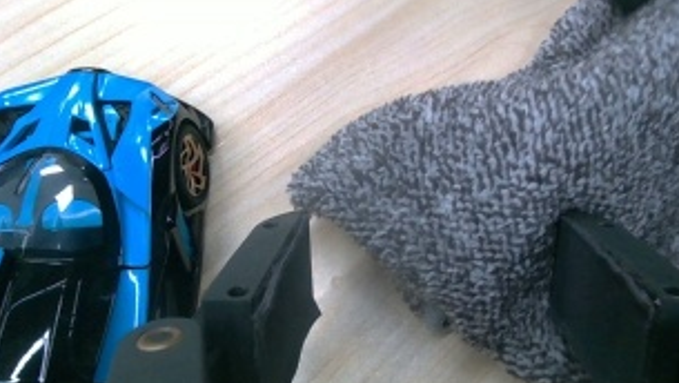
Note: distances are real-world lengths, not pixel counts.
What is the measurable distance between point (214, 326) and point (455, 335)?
0.072 m

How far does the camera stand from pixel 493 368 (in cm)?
11.7

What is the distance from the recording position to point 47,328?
101 millimetres

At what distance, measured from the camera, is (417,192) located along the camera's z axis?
9.0cm

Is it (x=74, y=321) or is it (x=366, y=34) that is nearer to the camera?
(x=74, y=321)

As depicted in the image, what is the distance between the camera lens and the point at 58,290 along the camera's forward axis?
0.104 meters

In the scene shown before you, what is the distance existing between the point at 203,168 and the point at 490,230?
8.9 cm

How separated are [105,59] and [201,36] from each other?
3.2 cm

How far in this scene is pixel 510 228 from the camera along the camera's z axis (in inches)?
3.32

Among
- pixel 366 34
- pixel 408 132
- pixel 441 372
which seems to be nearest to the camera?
pixel 408 132

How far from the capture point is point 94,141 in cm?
12.8

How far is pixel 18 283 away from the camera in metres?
0.103

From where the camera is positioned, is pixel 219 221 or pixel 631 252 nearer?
pixel 631 252

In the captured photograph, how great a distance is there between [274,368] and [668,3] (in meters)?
0.104

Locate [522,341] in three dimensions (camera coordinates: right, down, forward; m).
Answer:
(0.035, 0.029, 0.089)

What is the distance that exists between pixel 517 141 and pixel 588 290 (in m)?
0.029

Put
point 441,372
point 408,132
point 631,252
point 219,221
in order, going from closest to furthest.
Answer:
point 631,252 < point 408,132 < point 441,372 < point 219,221

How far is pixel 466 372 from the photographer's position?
117 millimetres

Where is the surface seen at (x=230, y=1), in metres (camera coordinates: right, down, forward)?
(-0.037, -0.065, 0.174)

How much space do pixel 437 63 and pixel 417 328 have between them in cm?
8.5

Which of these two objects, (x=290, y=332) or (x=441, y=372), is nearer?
(x=290, y=332)

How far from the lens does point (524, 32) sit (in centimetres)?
15.8

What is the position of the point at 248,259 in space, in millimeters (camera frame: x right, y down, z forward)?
(-15, 11, 82)
